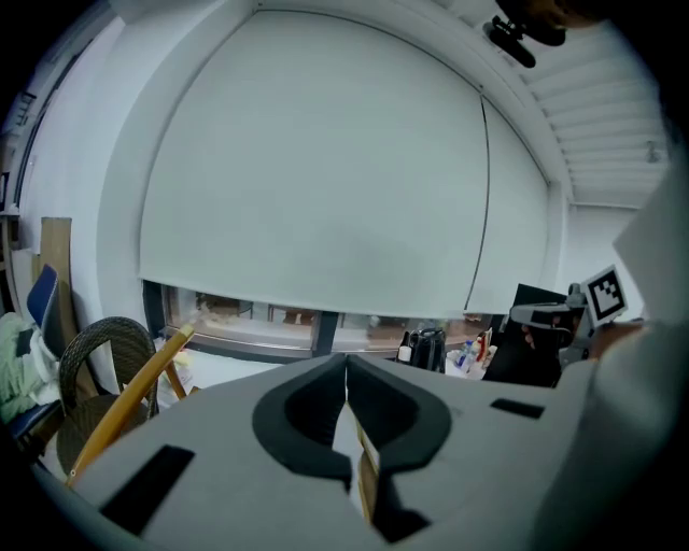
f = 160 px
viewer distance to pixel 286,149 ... 49.6 cm
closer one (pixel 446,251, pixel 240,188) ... Pixel 240,188
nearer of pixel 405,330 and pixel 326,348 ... Pixel 326,348
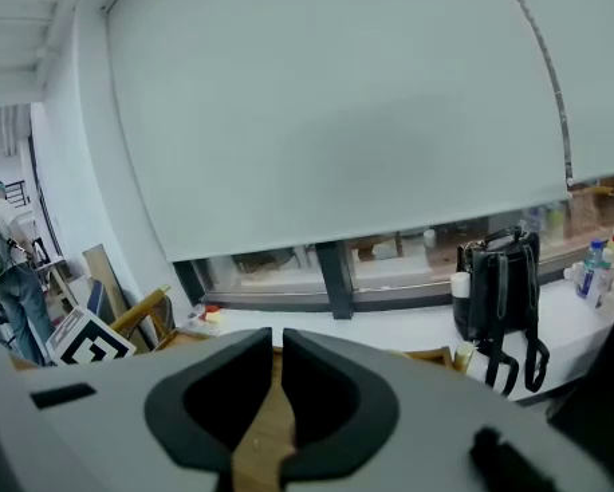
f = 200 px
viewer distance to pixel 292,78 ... 47.9 cm
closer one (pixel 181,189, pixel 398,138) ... Pixel 398,138
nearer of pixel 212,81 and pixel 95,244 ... Pixel 212,81
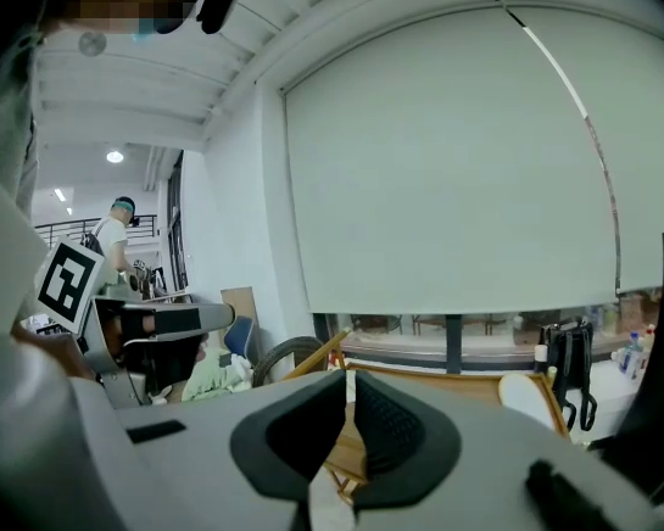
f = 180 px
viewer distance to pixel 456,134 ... 64.2 cm
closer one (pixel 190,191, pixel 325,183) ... Pixel 325,183
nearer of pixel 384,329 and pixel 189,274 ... Pixel 384,329
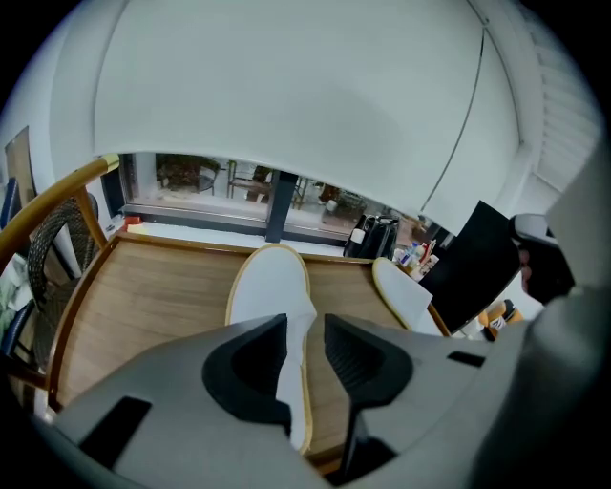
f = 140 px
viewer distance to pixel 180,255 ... 18.3 cm
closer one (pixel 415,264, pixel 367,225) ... Pixel 367,225
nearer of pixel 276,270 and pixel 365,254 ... Pixel 276,270
